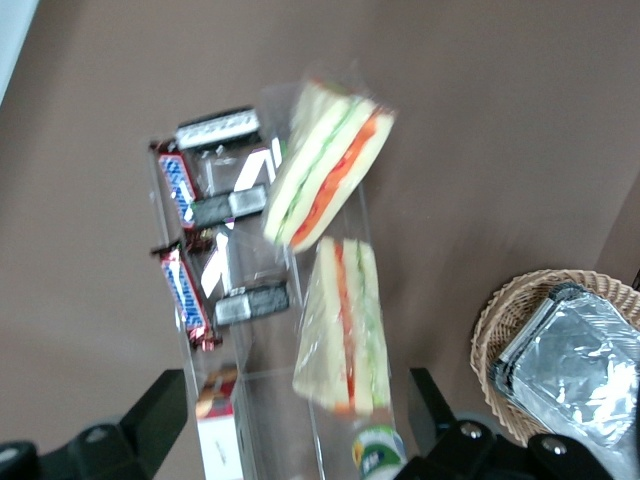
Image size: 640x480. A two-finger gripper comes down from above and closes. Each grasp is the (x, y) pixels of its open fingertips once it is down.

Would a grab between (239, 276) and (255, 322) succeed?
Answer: Yes

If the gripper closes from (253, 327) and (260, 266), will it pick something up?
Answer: Yes

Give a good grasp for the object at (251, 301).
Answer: [[250, 274], [262, 321]]

